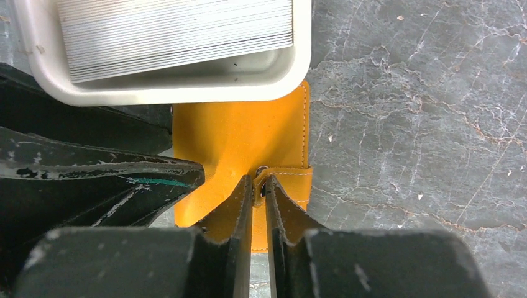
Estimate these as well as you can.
what is distance of the white tray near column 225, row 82 to the camera Answer: 10.6 centimeters
What's the left-right separation from the fingertips to the white tray? Answer: Left by 1.3 centimeters
